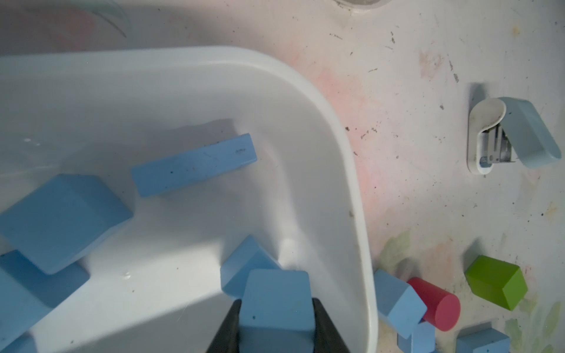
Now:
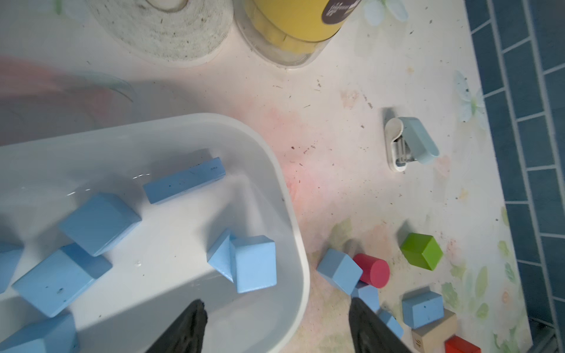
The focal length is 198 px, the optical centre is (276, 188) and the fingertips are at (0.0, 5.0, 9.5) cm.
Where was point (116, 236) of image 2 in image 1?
[87, 244]
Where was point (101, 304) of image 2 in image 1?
[72, 327]
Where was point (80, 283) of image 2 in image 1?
[27, 314]
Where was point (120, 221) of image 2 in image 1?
[93, 222]
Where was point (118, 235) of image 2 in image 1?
[88, 244]
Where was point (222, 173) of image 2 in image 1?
[252, 158]
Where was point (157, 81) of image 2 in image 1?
[163, 9]
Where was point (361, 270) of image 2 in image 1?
[425, 307]
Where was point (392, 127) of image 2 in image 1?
[485, 111]
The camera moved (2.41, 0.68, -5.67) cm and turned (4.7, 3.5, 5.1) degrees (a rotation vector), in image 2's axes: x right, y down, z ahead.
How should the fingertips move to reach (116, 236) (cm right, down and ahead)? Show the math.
Match in image 1: (87, 244)
Lens distortion: small
Corrected for the turn = (87, 244) rotated by (-4.7, -3.5, -5.1) degrees = (63, 285)
Parallax in x = 63 - 116 = -53 px
Pixels from centre = 63 - 276 = -213 px
Depth = (focal length * move right - pixels from centre * move ahead) / parallax = (198 * 2.41 - (-213) * (-5.67)) / (-53) = (477.18 - 1207.71) / (-53) = -730.53 / (-53) = 13.8 cm
Right of the camera ~ -11.2 cm
Down from the camera ~ 3.1 cm
Offset = (right, down, depth) - fingertips = (-11.2, 3.1, 13.8) - (0.0, 5.0, 9.5) = (-11.2, -1.9, 4.3) cm
Would closing now pinch that exact spot? no
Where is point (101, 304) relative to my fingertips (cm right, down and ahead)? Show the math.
Match in image 1: (72, 327)
Lens distortion: small
Corrected for the turn = (72, 327) rotated by (-4.7, -3.5, -5.1) degrees = (45, 385)
Parallax in y = 385 - 304 = 81 px
Pixels from centre = 385 - 188 = 197 px
Depth = (focal length * move down - pixels from centre * move ahead) / parallax = (198 * 0.68 - 197 * (-5.67)) / 81 = (134.64 - (-1116.99)) / 81 = 1251.63 / 81 = 15.5 cm
Right of the camera ~ -13.7 cm
Down from the camera ~ 8.4 cm
Offset = (right, down, depth) - fingertips = (-13.7, 8.4, 15.5) - (0.0, 5.0, 9.5) = (-13.7, 3.4, 6.0) cm
Would closing now pinch that exact spot? no
